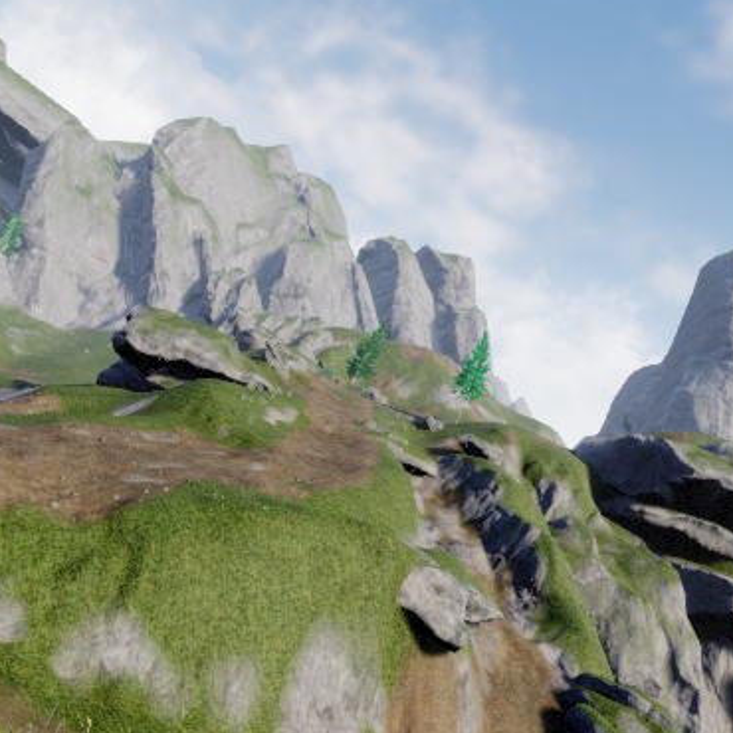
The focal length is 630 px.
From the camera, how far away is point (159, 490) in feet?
80.9

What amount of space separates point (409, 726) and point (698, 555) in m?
45.1

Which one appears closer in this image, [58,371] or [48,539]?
[48,539]

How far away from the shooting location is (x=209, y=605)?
839 inches

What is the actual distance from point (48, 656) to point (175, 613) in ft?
12.4

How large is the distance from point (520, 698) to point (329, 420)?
2484 centimetres

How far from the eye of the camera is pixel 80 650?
1880 cm

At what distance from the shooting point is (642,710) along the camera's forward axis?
28.1 meters

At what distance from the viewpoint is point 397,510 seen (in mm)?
35332

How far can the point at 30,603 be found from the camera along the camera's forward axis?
1904 centimetres

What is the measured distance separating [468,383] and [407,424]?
8.24 m

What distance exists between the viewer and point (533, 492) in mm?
58075

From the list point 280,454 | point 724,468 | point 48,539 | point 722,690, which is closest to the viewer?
point 48,539

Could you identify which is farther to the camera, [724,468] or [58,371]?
[58,371]

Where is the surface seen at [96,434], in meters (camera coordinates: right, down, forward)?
(-12.89, 3.26, 29.81)

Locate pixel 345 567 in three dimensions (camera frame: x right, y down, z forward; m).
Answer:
(-0.86, 7.74, 24.78)

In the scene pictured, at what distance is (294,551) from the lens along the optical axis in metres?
23.9

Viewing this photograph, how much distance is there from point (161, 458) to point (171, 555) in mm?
8303

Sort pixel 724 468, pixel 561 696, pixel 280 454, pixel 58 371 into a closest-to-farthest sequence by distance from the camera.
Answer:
1. pixel 561 696
2. pixel 280 454
3. pixel 724 468
4. pixel 58 371

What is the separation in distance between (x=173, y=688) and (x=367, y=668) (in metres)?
7.48

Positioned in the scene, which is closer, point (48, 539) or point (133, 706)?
point (133, 706)

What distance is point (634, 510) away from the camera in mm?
58352

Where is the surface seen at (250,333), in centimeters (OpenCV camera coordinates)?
(-1423, -394, 7643)
